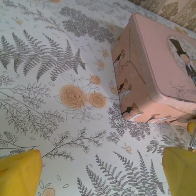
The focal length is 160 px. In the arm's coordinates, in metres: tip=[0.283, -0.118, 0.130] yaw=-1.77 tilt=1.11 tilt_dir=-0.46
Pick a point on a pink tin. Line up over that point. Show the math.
Pink tin: at (163, 73)
Where the gripper would land: (56, 179)
Gap right in the image ≈ 0.112 m
Gap up in the image ≈ 0.131 m
Image right, in the arm's axes = (cos(yaw), sin(yaw)) = (cos(-1.77), sin(-1.77)) = (-0.198, -0.980)
Image up, in the arm's axes = (-sin(yaw), cos(yaw)) = (0.980, -0.198)
Move = gap right × image right + gap up × image up = 0.112 × (-0.198, -0.980) + 0.131 × (0.980, -0.198) = (0.106, -0.136) m
Target = tip + move = (0.283, -0.118) + (0.106, -0.136) = (0.389, -0.254) m
Length of the move = √(0.106² + (-0.136)²) = 0.172 m
Lined up already (within 0.02 m)? 0.172 ≥ 0.02, so no
